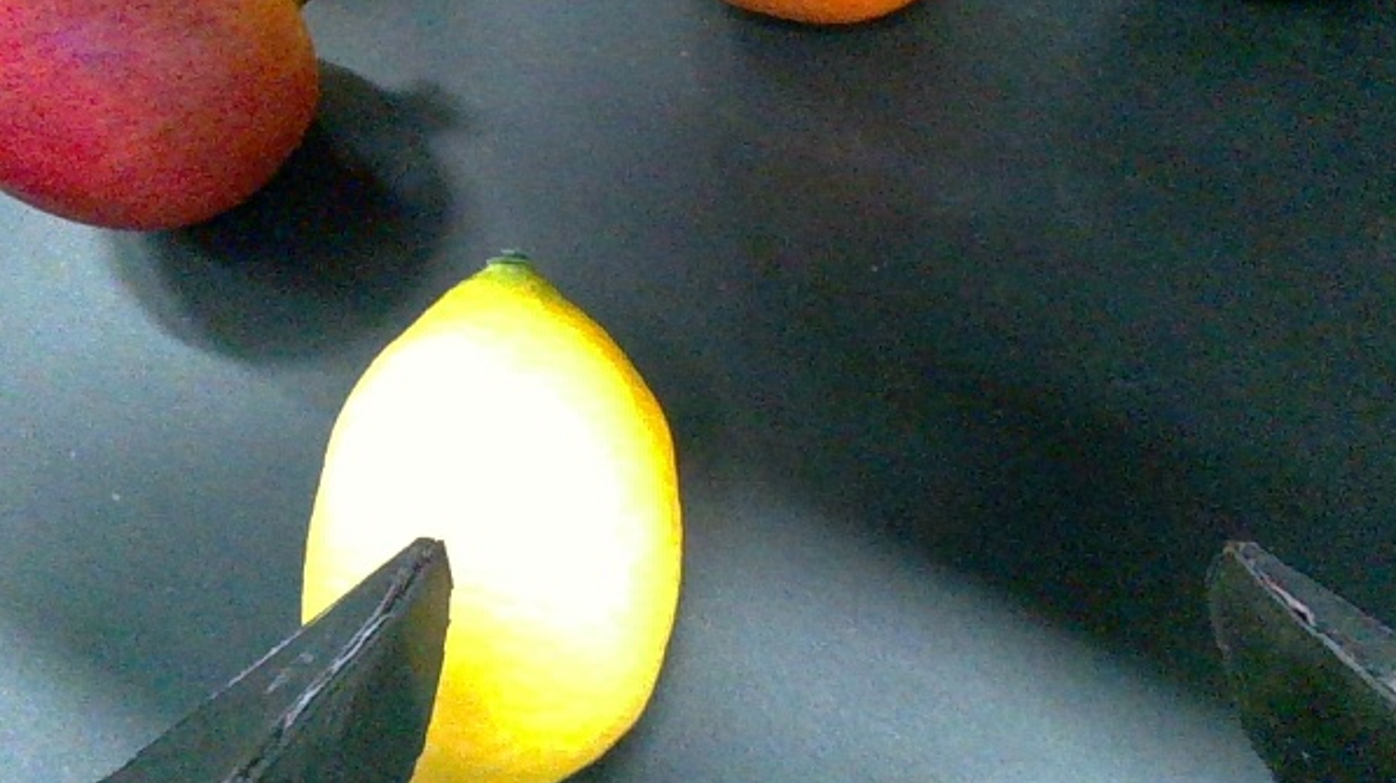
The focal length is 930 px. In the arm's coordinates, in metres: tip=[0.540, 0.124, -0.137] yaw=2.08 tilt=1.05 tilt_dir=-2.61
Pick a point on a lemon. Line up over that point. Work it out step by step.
Lemon: at (503, 435)
Where the gripper would land: (789, 715)
Error right in the image: about -0.044 m
Error up in the image: about 0.028 m
Image right, in the arm's axes = (cos(yaw), sin(yaw)) = (cos(2.08), sin(2.08)) = (-0.487, 0.873)
Image up, in the arm's axes = (-sin(yaw), cos(yaw)) = (-0.873, -0.487)
Move = error right * image right + error up * image up = -0.044 * (-0.487, 0.873) + 0.028 * (-0.873, -0.487) = (-0.003, -0.052) m
Target = tip + move = (0.540, 0.124) + (-0.003, -0.052) = (0.537, 0.072) m
Length of the move = sqrt((-0.003)^2 + (-0.052)^2) = 0.052 m
Lined up already (within 0.02 m)? 0.052 >= 0.02, so no
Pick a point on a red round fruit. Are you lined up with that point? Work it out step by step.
Red round fruit: at (155, 52)
Where the gripper would land: (789, 715)
Error right in the image: about -0.124 m
Error up in the image: about 0.109 m
Image right, in the arm's axes = (cos(yaw), sin(yaw)) = (cos(2.08), sin(2.08)) = (-0.487, 0.873)
Image up, in the arm's axes = (-sin(yaw), cos(yaw)) = (-0.873, -0.487)
Move = error right * image right + error up * image up = -0.124 * (-0.487, 0.873) + 0.109 * (-0.873, -0.487) = (-0.035, -0.161) m
Target = tip + move = (0.540, 0.124) + (-0.035, -0.161) = (0.505, -0.037) m
Length of the move = sqrt((-0.035)^2 + (-0.161)^2) = 0.165 m
Lined up (within 0.02 m)? 0.165 >= 0.02, so no
